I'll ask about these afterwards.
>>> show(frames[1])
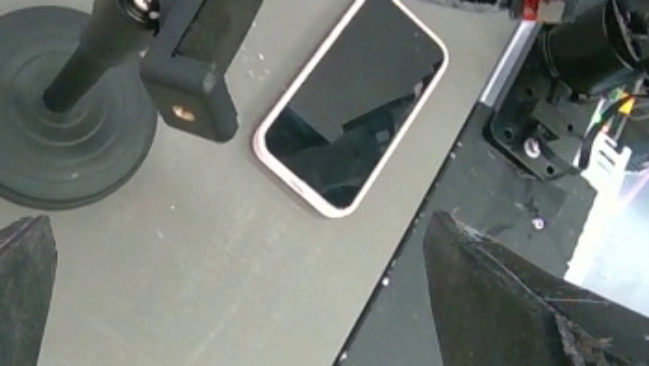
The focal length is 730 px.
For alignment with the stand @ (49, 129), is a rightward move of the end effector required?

No

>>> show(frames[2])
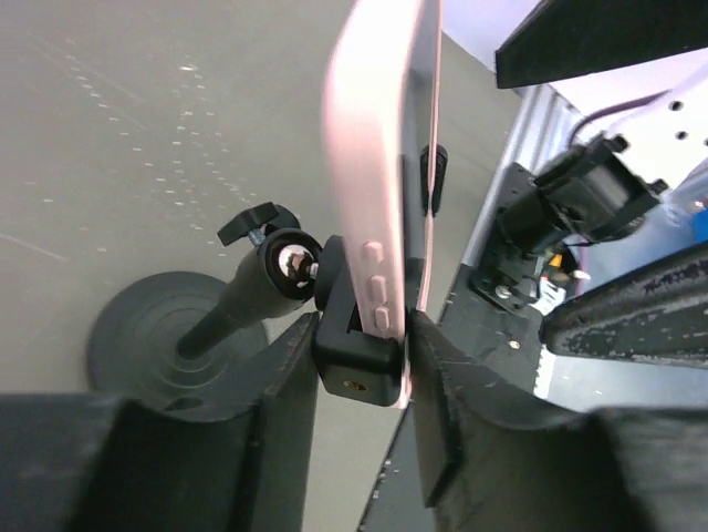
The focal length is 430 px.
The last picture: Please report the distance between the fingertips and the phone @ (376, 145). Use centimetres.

The phone @ (376, 145) is 8.7 cm away.

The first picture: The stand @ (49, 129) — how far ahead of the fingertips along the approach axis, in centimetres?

Approx. 16.7 cm.

